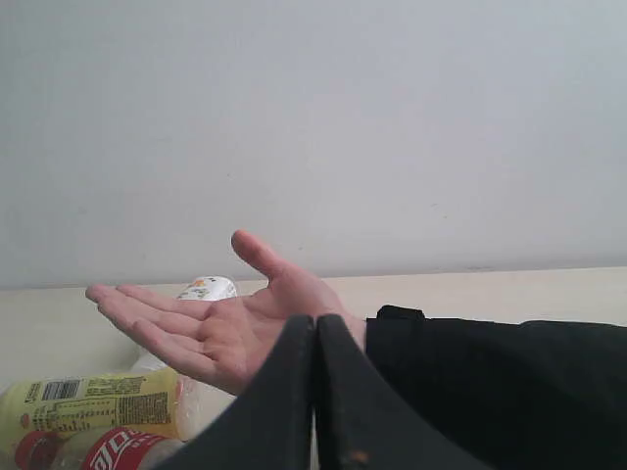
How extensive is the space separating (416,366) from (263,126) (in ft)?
1.521

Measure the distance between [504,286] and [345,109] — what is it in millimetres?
320

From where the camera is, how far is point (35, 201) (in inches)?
28.74

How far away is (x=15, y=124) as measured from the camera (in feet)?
2.259

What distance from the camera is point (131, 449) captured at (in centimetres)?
34.3

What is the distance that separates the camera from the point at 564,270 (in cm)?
68.5

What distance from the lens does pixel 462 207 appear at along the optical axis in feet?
2.223

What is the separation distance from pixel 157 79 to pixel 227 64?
9.9 centimetres

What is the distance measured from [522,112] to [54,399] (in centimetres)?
60.6

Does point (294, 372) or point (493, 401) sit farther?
point (493, 401)

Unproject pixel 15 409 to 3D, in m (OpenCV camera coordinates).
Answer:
(-0.249, 0.163, 0.409)

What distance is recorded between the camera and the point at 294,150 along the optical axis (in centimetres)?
66.7

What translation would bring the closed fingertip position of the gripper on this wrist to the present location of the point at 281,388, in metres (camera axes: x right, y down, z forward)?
(-0.007, -0.004, -0.038)

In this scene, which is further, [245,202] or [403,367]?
[245,202]

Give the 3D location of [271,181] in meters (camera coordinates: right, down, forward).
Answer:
(-0.056, -0.049, 0.687)

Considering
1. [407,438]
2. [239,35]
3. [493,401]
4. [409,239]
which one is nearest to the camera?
[407,438]

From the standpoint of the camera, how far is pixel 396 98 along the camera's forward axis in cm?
63.1

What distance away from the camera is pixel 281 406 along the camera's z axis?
0.077 metres

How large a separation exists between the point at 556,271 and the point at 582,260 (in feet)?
0.144

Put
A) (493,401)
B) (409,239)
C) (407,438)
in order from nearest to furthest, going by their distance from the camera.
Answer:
(407,438) → (493,401) → (409,239)

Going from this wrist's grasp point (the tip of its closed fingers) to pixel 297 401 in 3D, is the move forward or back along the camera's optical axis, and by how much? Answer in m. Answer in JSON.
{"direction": "back", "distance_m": 0.041}

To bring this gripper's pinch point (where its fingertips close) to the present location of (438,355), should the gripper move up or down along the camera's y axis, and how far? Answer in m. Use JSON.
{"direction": "down", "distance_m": 0.042}

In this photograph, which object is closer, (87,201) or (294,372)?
(294,372)

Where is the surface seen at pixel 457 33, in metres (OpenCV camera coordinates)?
(0.178, -0.224, 0.597)

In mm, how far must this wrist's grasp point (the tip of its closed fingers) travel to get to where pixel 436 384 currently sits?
159

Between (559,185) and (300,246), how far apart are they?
36.7 centimetres

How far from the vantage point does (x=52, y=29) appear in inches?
25.01
